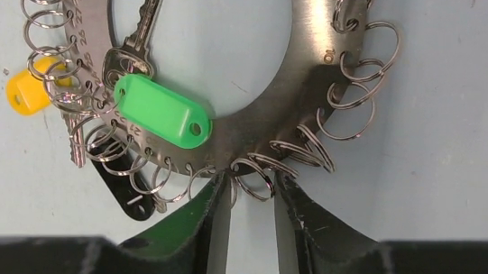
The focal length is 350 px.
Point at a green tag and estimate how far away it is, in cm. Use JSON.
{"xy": [149, 105], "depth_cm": 15.9}
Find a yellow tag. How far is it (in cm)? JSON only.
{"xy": [27, 95], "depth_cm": 19.2}
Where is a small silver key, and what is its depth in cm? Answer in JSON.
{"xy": [123, 59], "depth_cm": 16.8}
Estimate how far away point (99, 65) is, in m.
0.176
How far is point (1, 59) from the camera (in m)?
0.207
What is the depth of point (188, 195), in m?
0.178
